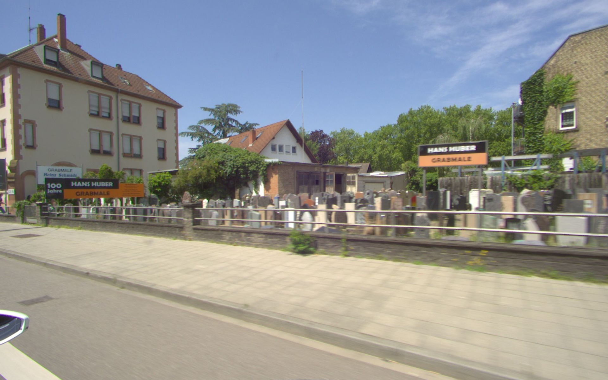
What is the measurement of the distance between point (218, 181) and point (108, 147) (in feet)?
48.6

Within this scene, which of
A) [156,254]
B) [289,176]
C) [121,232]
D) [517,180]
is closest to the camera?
[156,254]

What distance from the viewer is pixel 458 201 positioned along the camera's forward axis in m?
16.8

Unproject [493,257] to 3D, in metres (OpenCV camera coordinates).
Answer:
(3.09, 0.97, 5.08)

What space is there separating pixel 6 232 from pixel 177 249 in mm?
9886

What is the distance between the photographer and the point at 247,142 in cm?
4930

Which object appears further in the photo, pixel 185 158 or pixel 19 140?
pixel 185 158

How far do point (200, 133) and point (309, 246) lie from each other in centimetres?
7877

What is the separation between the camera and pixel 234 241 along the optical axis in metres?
8.18

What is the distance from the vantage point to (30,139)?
24.8 m

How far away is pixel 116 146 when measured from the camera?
30.4 m

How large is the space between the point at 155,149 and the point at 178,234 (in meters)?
28.4

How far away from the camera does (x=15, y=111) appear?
23.8m

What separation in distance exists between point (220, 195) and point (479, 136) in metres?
32.4

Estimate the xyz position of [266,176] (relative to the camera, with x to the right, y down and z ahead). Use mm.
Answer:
(-2736, -1345, 22258)

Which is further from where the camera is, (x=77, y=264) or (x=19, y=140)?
(x=19, y=140)

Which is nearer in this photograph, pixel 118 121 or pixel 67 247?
pixel 67 247

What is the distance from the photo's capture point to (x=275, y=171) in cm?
2230

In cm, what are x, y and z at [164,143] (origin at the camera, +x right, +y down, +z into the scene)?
(-1588, -570, 3534)

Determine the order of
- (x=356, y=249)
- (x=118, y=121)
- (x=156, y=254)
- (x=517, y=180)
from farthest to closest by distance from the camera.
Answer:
(x=118, y=121)
(x=517, y=180)
(x=156, y=254)
(x=356, y=249)

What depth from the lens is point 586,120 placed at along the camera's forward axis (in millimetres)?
22208

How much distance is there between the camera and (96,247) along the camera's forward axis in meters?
8.47

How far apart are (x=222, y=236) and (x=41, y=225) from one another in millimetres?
11661
